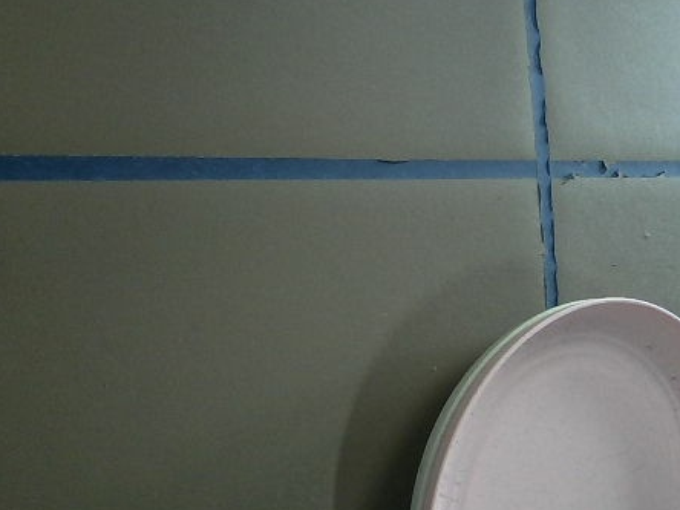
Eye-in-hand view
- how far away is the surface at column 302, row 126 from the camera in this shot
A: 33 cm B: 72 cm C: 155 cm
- A: 33 cm
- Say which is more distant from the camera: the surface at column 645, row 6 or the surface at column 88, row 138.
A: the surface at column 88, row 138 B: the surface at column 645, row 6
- B: the surface at column 645, row 6
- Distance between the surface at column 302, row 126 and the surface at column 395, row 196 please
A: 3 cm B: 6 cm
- B: 6 cm
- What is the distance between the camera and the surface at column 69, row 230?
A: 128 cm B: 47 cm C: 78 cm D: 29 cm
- D: 29 cm
